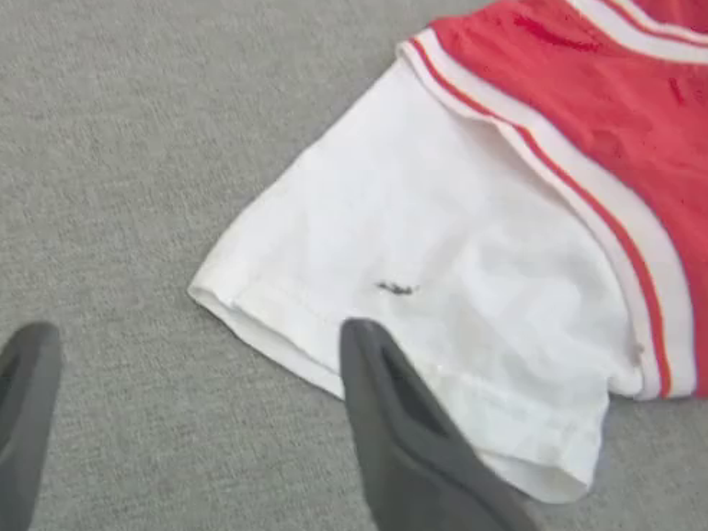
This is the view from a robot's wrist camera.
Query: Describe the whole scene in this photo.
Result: A red and white piece of clothing lies on a grey, fabric-like surface, with a white sleeve-like part spread out in the middle and a small dark mark on it. The red part, edged with white and red stripes, is at the upper right. Two dark gripper fingers reach in from the bottom and left edges.
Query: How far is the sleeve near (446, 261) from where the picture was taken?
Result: That's 22.4 cm.
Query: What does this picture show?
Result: It shows a red and white garment with striped trim lying on a grey surface, with two dark gripper fingers in front of it.
